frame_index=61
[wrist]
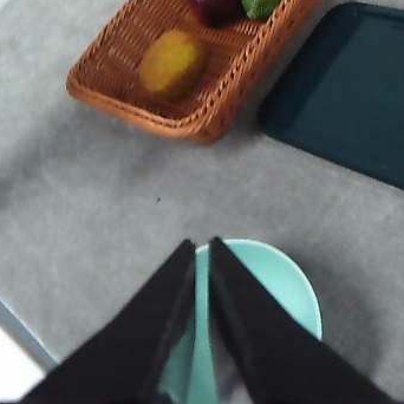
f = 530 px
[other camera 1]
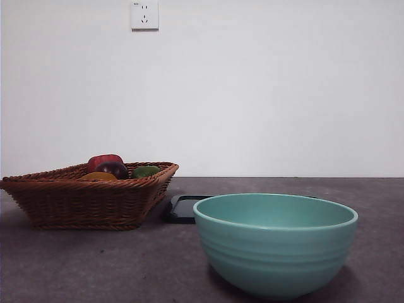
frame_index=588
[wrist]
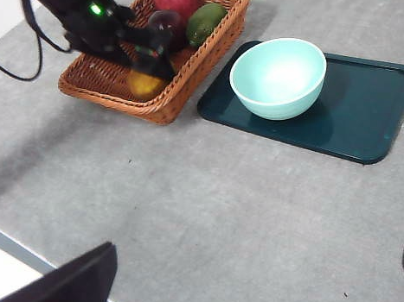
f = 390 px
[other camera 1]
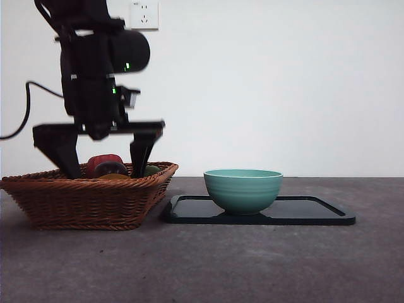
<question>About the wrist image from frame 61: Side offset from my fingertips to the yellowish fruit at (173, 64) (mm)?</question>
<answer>Maybe 25 mm left.</answer>
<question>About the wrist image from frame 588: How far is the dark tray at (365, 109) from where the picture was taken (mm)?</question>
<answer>Maybe 486 mm.</answer>
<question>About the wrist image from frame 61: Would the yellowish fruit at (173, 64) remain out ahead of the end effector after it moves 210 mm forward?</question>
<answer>Yep.</answer>
